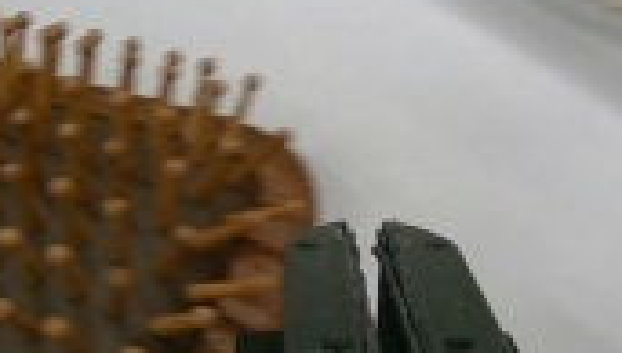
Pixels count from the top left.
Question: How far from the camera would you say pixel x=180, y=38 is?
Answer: 186 millimeters

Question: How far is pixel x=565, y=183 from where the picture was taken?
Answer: 162 millimeters

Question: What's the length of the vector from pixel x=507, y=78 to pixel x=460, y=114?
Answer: 16 millimeters

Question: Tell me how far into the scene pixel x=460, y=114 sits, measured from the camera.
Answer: 173 millimeters

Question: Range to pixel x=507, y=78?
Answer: 180 millimeters

